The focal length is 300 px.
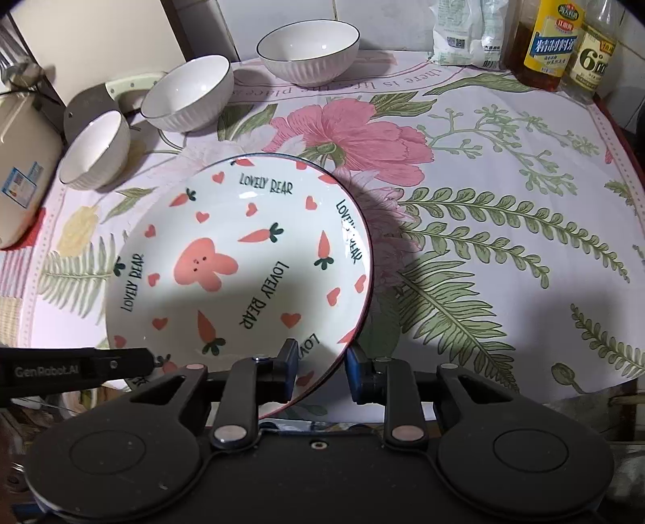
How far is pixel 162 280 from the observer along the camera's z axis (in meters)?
0.204

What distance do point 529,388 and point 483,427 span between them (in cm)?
18.4

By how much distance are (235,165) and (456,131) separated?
0.221 metres

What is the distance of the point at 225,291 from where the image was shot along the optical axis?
206mm

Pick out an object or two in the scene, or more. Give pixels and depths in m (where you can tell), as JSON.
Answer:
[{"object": "cream appliance", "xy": [20, 181]}, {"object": "flowered tablecloth", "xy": [503, 241], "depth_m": 0.217}, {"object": "white plate", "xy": [241, 262], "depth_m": 0.210}, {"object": "white bag", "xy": [469, 32]}]

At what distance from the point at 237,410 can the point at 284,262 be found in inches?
5.71

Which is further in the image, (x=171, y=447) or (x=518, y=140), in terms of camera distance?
(x=518, y=140)

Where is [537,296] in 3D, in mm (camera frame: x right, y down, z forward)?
(181, 15, 198)

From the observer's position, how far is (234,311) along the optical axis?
201mm

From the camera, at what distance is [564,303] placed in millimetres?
191

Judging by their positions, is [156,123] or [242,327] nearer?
[242,327]

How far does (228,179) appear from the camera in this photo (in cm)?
20.6

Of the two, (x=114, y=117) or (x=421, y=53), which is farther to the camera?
(x=421, y=53)

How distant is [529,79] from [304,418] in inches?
18.94

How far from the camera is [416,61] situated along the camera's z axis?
30.4 centimetres

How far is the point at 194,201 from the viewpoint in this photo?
0.684 ft

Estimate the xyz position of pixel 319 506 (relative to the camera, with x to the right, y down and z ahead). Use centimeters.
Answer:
(0.0, 3.8, 3.9)

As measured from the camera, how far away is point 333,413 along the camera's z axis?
0.194 m
